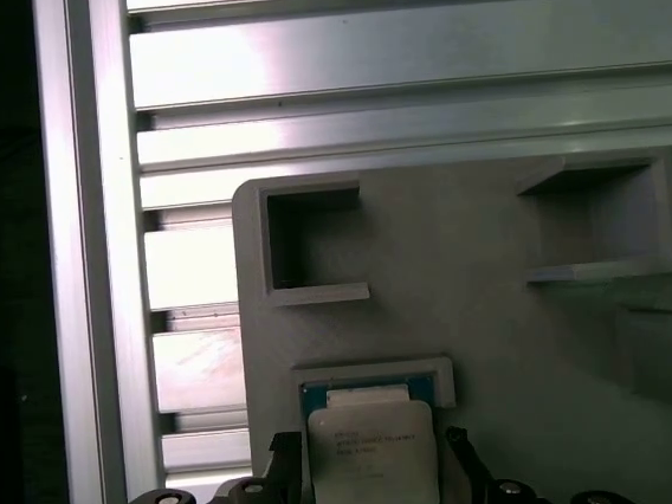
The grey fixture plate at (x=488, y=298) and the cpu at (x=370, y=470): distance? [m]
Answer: Around 0.075 m.
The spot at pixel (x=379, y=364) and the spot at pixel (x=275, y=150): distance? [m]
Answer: Around 0.092 m.
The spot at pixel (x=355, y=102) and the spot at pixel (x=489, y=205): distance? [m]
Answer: Around 0.066 m.
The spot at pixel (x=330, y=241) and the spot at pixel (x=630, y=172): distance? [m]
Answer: Around 0.102 m.
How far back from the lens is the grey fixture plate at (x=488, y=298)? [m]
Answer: Around 0.175 m.
